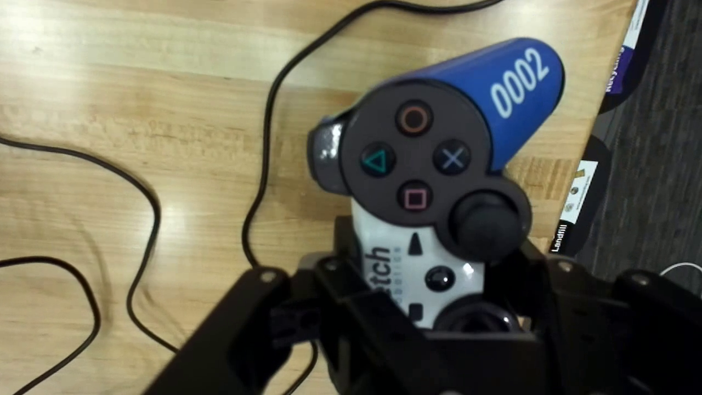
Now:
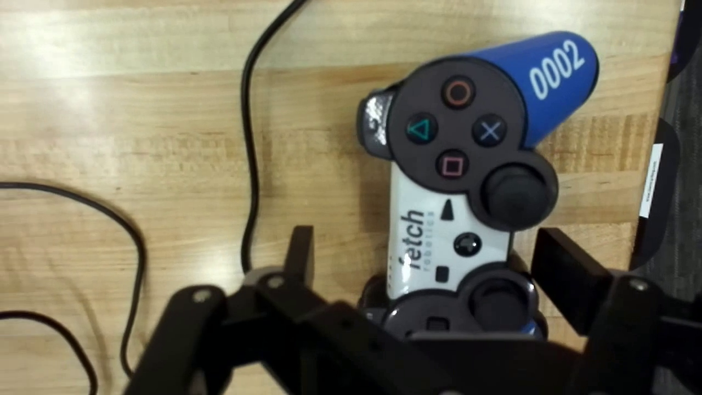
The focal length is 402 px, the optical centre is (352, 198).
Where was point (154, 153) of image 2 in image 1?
[181, 138]
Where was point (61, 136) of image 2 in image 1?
[102, 113]
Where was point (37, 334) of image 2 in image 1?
[51, 277]
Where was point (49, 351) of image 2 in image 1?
[59, 292]
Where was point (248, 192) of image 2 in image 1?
[257, 179]
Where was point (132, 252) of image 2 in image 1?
[148, 217]
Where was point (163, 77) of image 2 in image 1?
[200, 77]
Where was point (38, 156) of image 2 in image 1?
[77, 126]
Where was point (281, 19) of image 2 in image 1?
[307, 48]
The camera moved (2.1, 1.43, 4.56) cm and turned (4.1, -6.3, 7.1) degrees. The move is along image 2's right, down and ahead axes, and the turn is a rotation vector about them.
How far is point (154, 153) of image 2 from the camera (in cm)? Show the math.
Same point in image 1: (181, 138)
Lens distortion: small
Corrected for the turn = (181, 138) rotated by (-4.1, 6.3, -7.1) degrees = (228, 187)
Shift in x = 228 - 154 = 74 px
Pixels from centre = 228 - 352 = -124 px
Depth = (focal length × move right - pixels from centre × move ahead) / shift = (402 × 2.1 - (-124) × 4.56) / 74 = (844.2 - (-565.44)) / 74 = 1409.64 / 74 = 19.0 cm
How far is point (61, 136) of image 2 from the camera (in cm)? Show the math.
Same point in image 1: (102, 113)
Lens distortion: small
Corrected for the turn = (102, 113) rotated by (-4.1, 6.3, -7.1) degrees = (155, 173)
Shift in x = 155 - 61 = 94 px
Pixels from centre = 155 - 352 = -197 px
Depth = (focal length × move right - pixels from centre × move ahead) / shift = (402 × 2.1 - (-197) × 4.56) / 94 = (844.2 - (-898.32)) / 94 = 1742.52 / 94 = 18.5 cm
